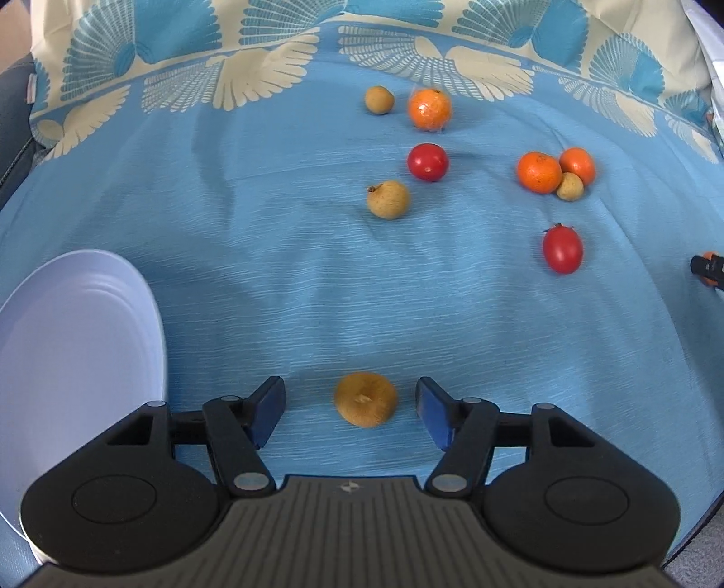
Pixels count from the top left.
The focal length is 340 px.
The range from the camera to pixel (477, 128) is 10 inches.
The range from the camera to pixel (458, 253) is 8 inches.
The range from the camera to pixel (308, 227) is 8 inches.
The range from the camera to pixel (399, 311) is 7 inches.
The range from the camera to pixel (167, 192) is 9 inches.
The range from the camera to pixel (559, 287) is 7 inches.
